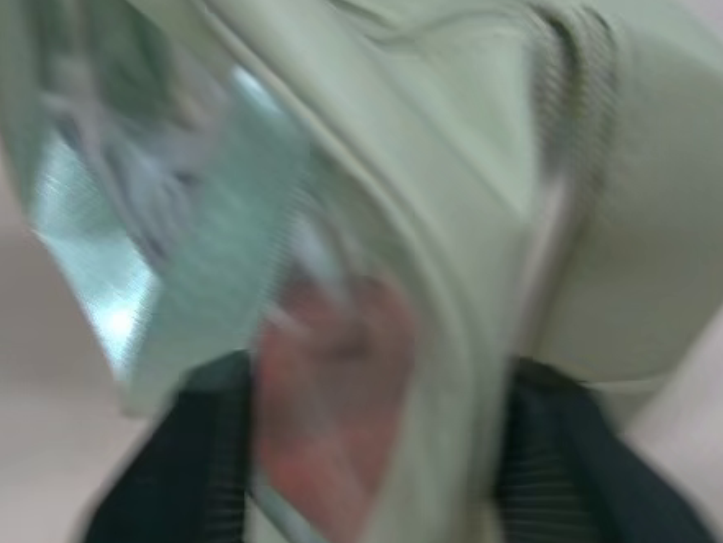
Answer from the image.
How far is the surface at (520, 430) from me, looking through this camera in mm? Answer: 76 mm.
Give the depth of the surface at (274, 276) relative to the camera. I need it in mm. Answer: 100 mm.
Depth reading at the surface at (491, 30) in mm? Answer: 87 mm.
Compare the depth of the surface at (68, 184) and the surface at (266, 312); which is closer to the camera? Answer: The surface at (266, 312).
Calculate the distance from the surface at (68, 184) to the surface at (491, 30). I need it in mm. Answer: 134 mm.
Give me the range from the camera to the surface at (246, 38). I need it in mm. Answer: 87 mm.
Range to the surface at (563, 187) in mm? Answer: 88 mm.
